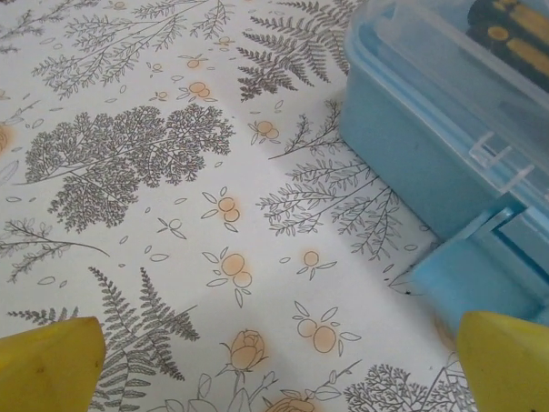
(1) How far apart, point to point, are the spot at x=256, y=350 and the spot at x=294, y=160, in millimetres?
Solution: 114
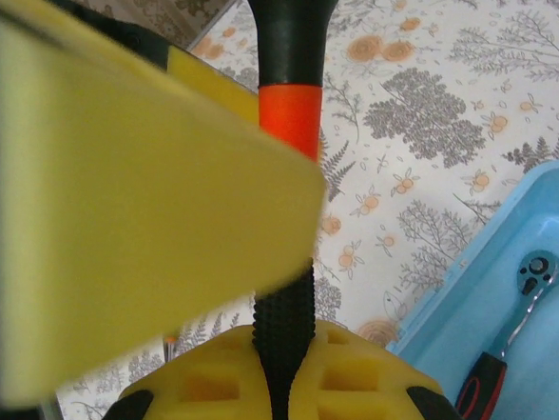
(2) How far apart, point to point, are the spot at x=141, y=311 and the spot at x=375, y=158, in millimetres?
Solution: 357
